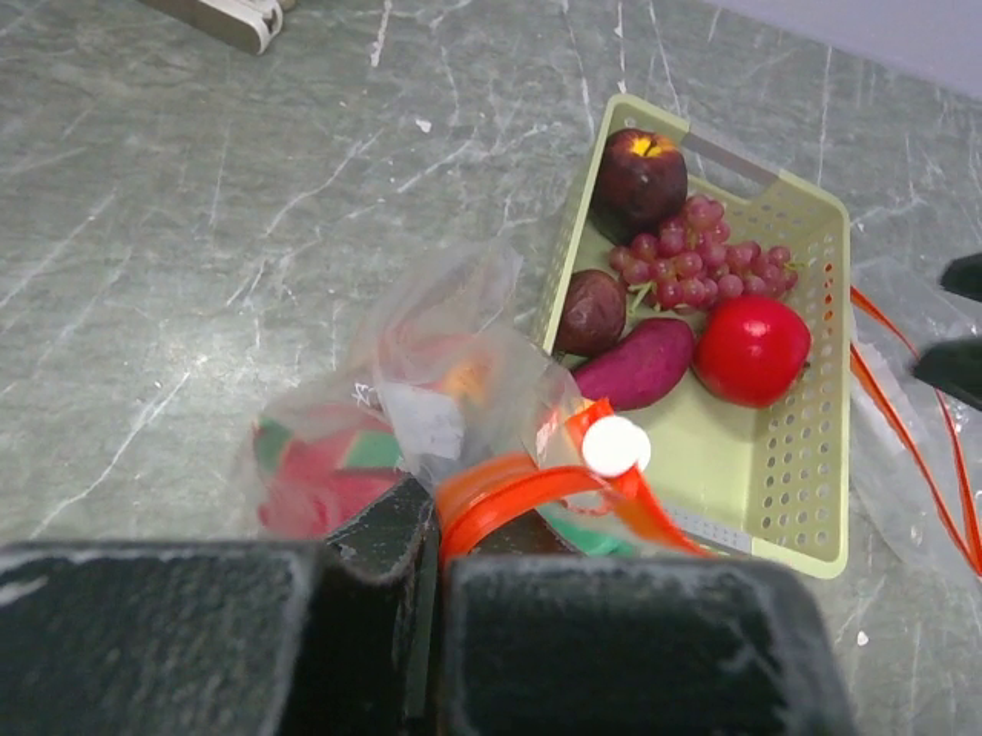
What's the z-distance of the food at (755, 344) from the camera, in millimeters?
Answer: 400 mm.
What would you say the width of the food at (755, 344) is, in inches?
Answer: 2.7 in.
